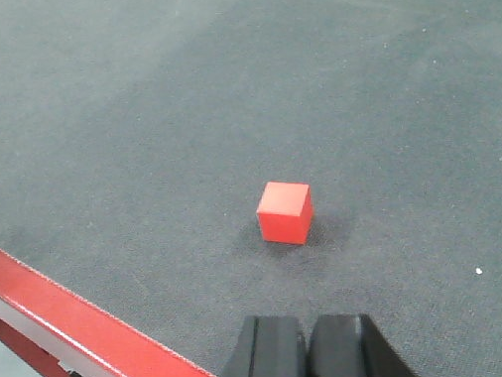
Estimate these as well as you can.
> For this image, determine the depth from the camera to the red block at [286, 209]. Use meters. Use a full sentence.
In this image, the depth of the red block at [286, 209] is roughly 0.367 metres.
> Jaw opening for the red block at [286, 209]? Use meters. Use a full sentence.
The real width of the red block at [286, 209] is roughly 0.044 metres.
